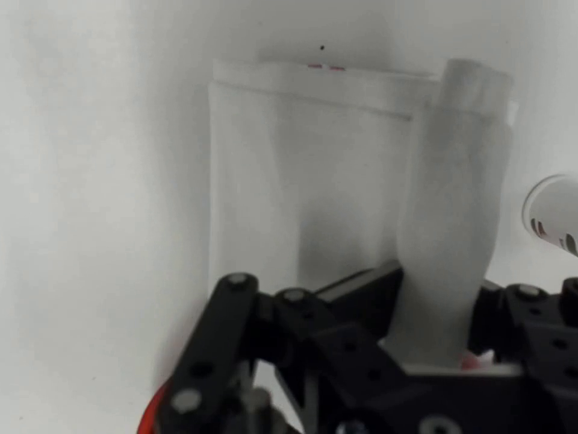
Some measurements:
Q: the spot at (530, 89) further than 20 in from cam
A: no
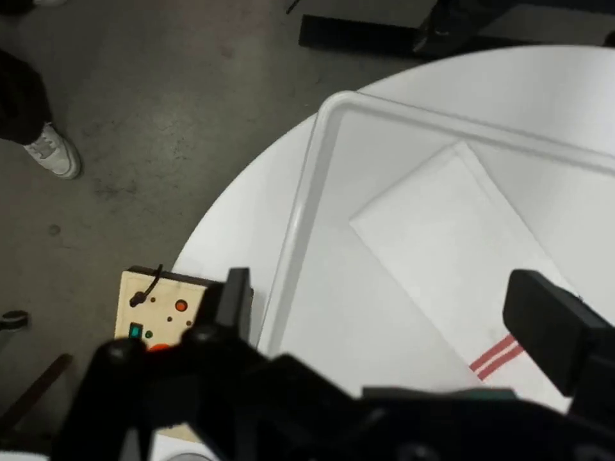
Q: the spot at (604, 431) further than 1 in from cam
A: yes
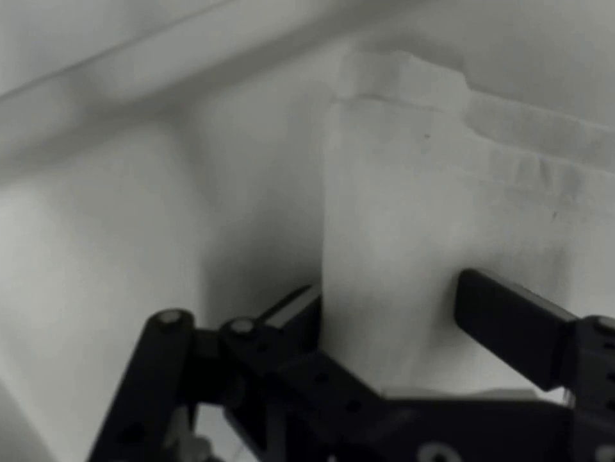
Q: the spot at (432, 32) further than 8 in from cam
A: no
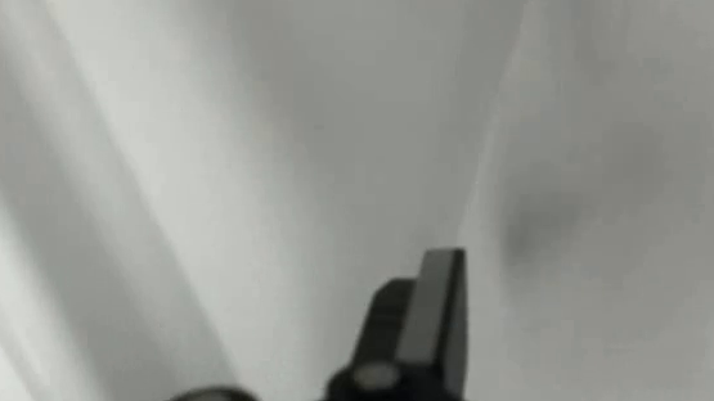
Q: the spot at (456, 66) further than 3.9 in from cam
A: yes
